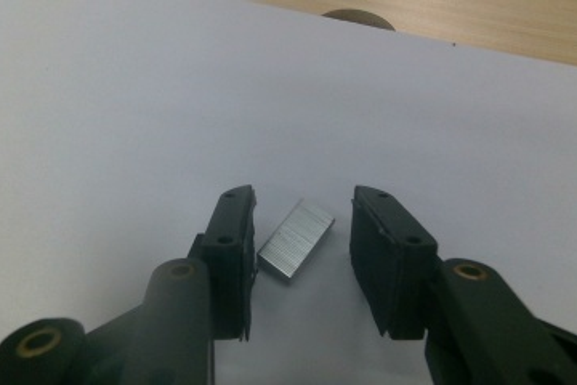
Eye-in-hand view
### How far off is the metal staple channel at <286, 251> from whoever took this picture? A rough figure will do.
11 cm or so.

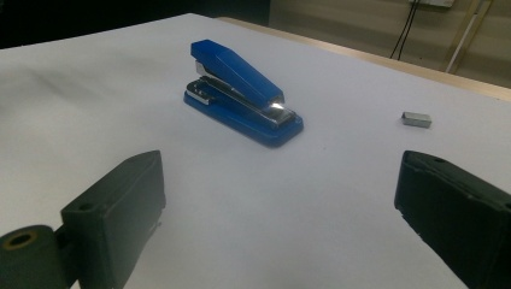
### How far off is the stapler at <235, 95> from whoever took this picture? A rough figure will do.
25 cm or so.

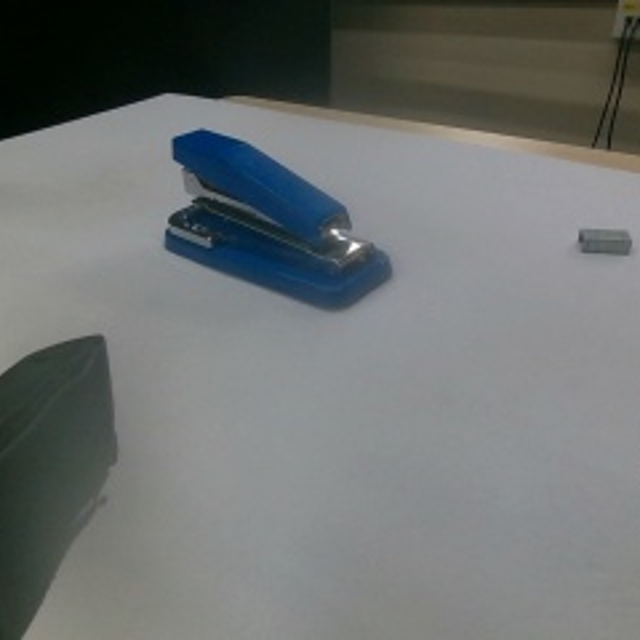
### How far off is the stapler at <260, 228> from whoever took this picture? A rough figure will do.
30 cm or so.

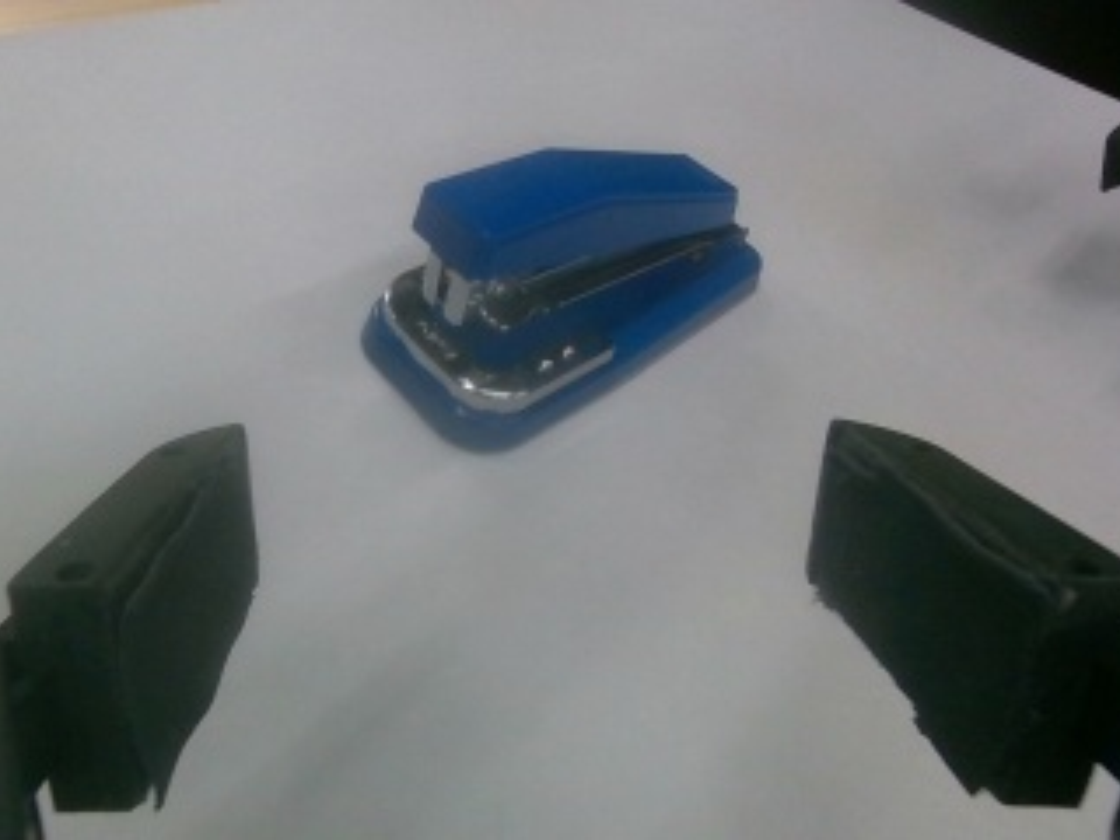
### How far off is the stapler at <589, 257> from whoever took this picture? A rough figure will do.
20 cm or so.

